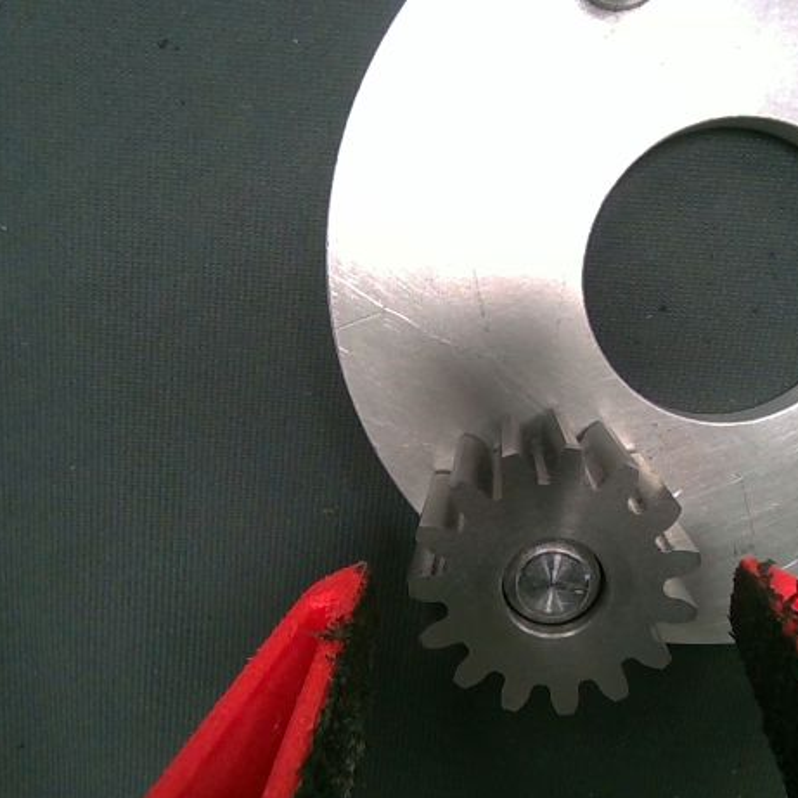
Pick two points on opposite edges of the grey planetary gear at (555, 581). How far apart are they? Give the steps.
True size: about 4.4 cm
Edges: (513, 422), (583, 683)
Apparent size = sqrt((583 - 513)^2 + (683 - 422)^2) = 270 px
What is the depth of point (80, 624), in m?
0.13
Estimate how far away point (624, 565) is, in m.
0.09
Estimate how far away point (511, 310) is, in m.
0.11
